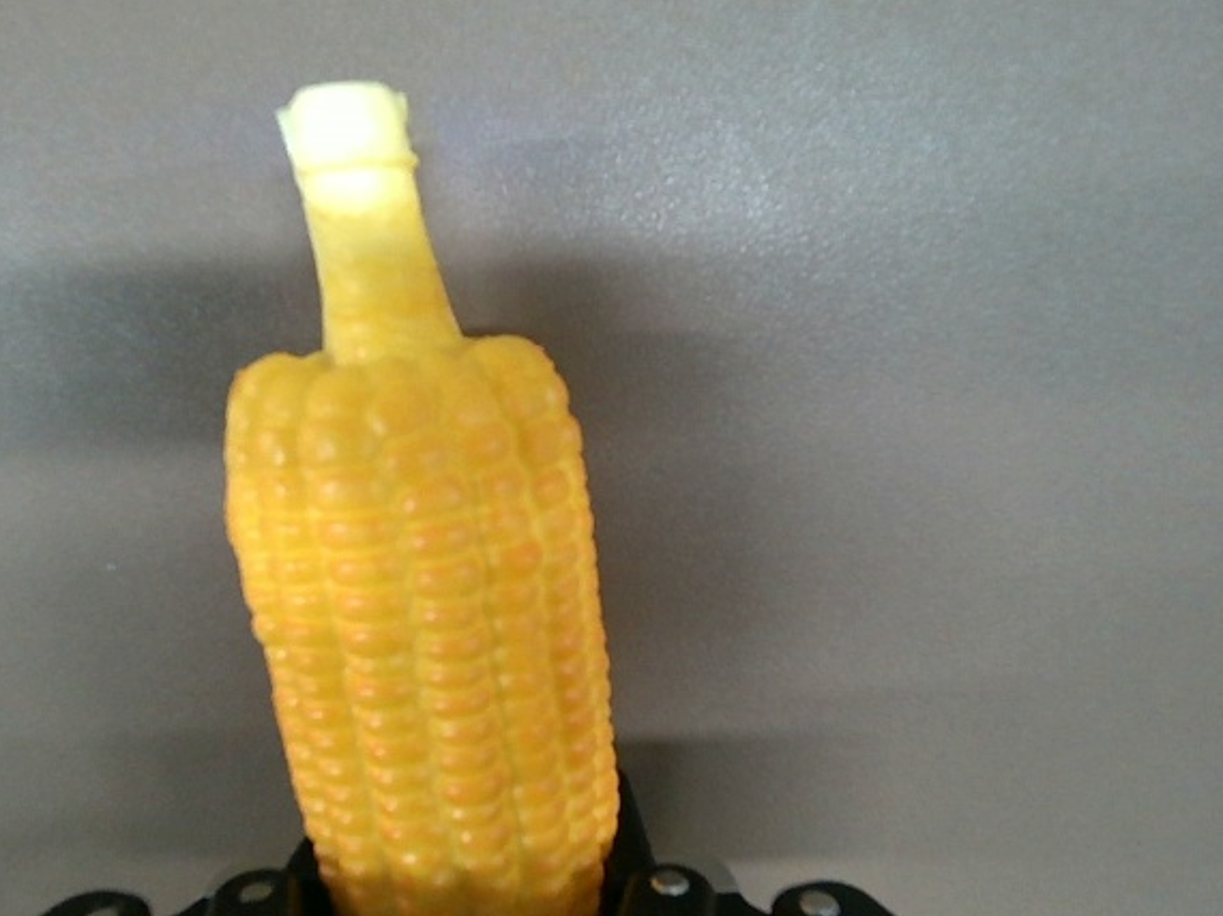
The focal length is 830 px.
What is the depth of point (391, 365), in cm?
10.5
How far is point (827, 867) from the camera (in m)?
0.156
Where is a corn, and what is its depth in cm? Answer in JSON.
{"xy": [410, 524], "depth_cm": 10.1}
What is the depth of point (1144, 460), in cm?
13.1
